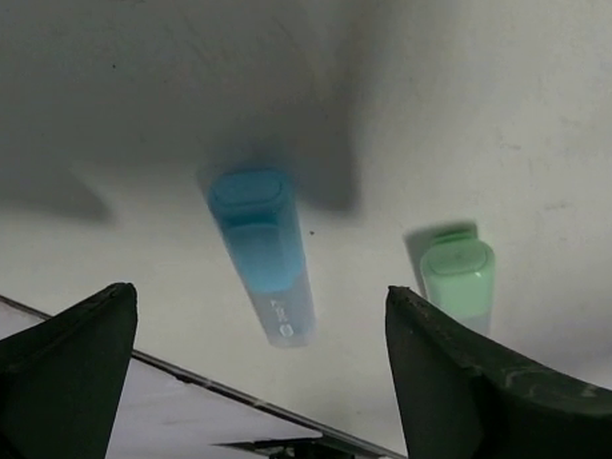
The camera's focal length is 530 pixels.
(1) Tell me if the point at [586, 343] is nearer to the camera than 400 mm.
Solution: Yes
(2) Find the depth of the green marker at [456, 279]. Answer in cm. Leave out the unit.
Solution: 17.4
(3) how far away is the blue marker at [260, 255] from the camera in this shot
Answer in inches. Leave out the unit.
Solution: 6.0
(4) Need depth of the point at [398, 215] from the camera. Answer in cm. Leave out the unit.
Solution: 17.0
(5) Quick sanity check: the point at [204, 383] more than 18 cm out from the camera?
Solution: Yes
